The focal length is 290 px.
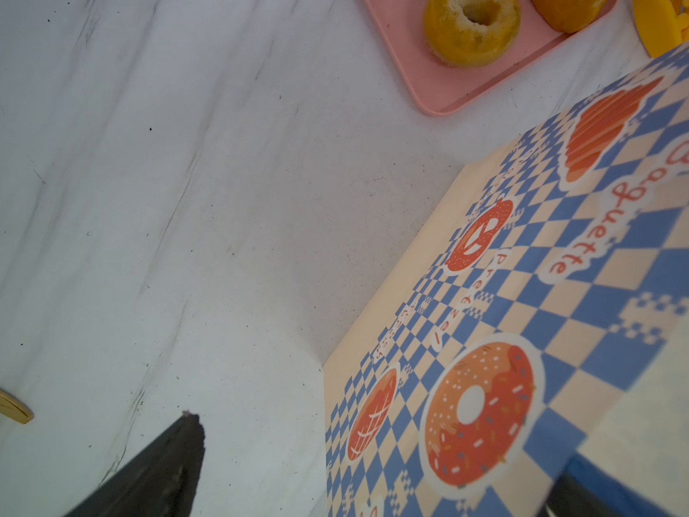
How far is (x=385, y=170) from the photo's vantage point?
1.068 ft

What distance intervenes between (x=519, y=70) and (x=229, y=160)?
33.5 cm

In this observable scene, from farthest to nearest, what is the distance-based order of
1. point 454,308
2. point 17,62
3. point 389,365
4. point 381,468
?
1. point 17,62
2. point 389,365
3. point 454,308
4. point 381,468

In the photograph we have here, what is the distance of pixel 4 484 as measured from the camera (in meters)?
0.300

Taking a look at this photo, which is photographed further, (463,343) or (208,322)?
(208,322)

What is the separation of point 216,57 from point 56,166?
192 mm

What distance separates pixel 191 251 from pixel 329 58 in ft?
0.796

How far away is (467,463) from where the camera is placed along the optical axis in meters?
0.093

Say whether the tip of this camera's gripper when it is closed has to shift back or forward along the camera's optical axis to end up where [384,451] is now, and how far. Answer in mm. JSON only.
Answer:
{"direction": "forward", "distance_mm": 38}

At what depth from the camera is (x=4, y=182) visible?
279 millimetres

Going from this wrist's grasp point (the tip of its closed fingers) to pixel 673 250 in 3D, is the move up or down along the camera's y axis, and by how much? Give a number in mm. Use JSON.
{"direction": "up", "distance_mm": 53}

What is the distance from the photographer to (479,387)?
108mm

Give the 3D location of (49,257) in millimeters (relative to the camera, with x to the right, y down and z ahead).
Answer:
(-305, -1, 289)

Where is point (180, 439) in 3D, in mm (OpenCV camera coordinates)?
(-50, 51, 86)

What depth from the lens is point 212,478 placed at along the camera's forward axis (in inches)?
12.98

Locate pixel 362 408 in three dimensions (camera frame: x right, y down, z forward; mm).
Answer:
(11, 88, 181)

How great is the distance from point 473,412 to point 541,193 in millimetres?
117

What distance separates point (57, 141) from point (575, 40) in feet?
1.873

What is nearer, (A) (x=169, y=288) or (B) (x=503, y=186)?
(B) (x=503, y=186)

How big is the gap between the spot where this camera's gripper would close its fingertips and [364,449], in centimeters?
7.1

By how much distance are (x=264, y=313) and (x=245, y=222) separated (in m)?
0.096

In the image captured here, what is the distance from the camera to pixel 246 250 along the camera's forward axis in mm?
313

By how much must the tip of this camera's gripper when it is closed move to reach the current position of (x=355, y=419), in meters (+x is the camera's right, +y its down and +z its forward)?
(0.009, 0.044, 0.086)

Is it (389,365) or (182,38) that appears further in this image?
(182,38)

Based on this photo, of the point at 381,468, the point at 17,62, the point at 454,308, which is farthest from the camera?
the point at 17,62

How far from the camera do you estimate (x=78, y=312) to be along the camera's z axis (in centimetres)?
29.6

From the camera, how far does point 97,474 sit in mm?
313
